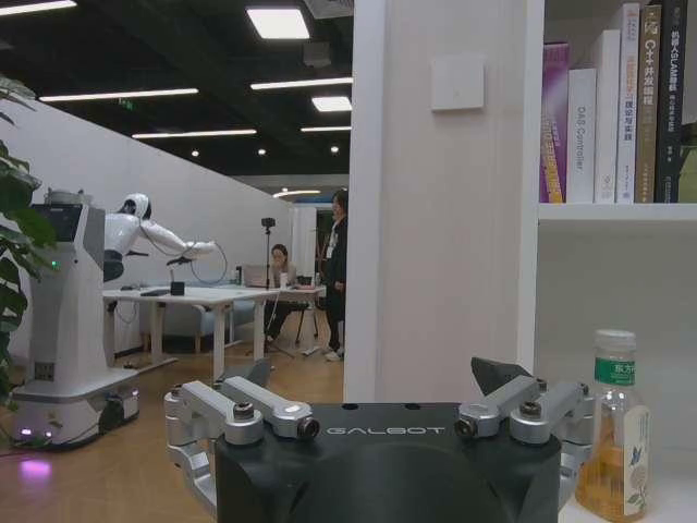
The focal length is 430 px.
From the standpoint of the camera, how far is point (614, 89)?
0.497 metres

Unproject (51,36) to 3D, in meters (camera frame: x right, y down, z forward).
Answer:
(-3.894, -3.021, 5.649)

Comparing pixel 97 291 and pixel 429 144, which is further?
pixel 97 291

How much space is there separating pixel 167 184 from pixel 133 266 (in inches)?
44.14

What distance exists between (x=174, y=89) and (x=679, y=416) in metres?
6.992

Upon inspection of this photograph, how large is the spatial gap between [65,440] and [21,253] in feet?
3.196

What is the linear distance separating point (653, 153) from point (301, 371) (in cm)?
372.3

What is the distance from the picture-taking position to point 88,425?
7.316ft

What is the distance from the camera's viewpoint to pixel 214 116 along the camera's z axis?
282.04 inches

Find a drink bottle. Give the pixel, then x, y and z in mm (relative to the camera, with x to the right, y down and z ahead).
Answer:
(612,426), at (285, 173, 460)

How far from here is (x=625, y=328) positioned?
0.660m

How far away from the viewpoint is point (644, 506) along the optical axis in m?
0.461

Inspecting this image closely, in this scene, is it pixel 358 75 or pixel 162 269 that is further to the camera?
pixel 162 269

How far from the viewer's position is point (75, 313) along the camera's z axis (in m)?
2.189

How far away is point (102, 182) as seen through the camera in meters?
3.884

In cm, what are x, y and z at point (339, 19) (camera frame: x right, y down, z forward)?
(-10.7, -295.5, 511.9)

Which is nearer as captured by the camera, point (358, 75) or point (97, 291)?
point (358, 75)

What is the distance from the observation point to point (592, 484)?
0.475 m
